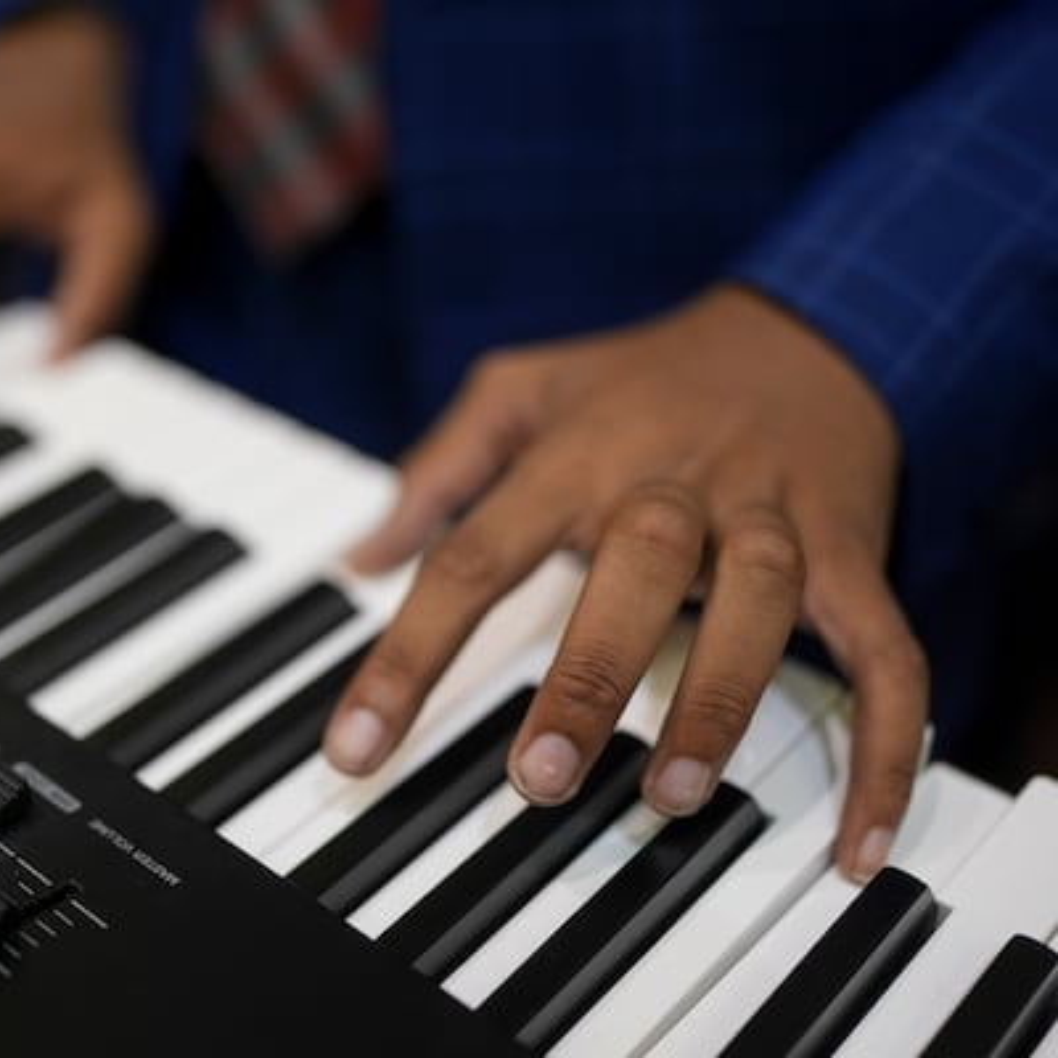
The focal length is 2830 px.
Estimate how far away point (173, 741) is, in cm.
69.5
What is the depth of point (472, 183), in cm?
93.6
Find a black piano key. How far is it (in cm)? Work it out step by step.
Position in the image: (223, 675)
Edge pixels: (107, 752), (342, 593)
Span in the image = √((342 - 107)² + (752 - 593)²) = 284 px
Real span ≈ 7.2 cm
Depth = focal length · real span / span in the image = 2830 · 7.2 / 284 = 71.7 cm
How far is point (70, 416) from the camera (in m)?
0.840
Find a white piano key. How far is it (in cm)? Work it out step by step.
Position in the image: (614, 860)
Edge pixels: (448, 990), (810, 715)
Span in the image = √((810 - 448)² + (990 - 715)²) = 455 px
Real span ≈ 10.3 cm
Depth = focal length · real span / span in the image = 2830 · 10.3 / 455 = 64.1 cm
